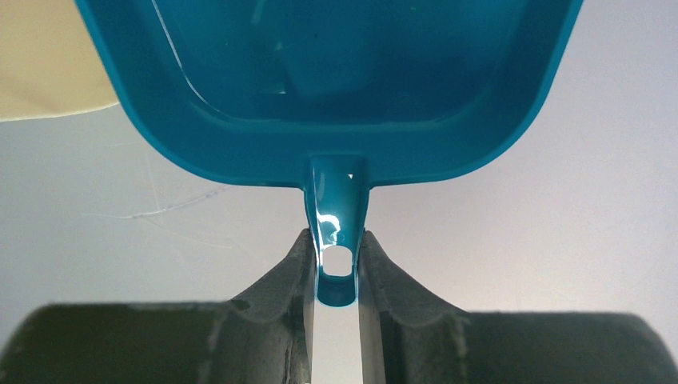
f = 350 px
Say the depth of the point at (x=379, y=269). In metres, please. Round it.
About 0.10 metres
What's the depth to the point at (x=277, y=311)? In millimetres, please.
About 65 millimetres
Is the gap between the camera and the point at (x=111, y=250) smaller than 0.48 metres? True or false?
True
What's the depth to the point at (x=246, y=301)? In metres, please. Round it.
About 0.07 metres
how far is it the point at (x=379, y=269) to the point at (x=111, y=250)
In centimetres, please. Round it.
About 29 centimetres
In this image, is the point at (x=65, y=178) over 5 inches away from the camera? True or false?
True
